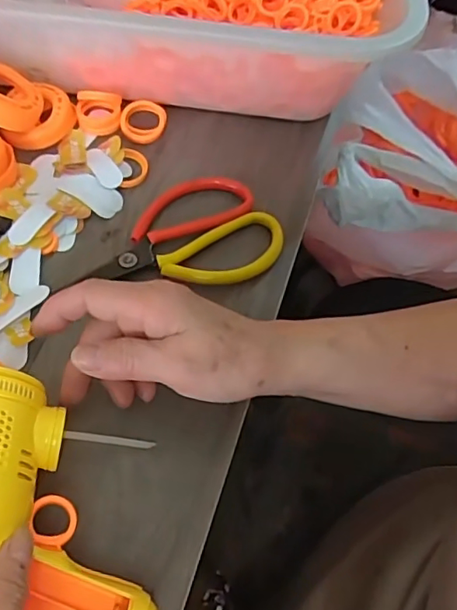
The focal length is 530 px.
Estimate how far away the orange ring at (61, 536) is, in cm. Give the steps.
Edges: (54, 494), (54, 551)
Real span ≈ 2.8 cm
Apparent span = 551 - 494 = 57 px
Depth = focal length × real span / apparent span = 530 × 2.8 / 57 = 26.0 cm
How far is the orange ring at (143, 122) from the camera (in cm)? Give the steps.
Edges: (119, 122), (167, 122)
Real span ≈ 3.8 cm
Apparent span = 167 - 119 = 48 px
Depth = focal length × real span / apparent span = 530 × 3.8 / 48 = 42.0 cm
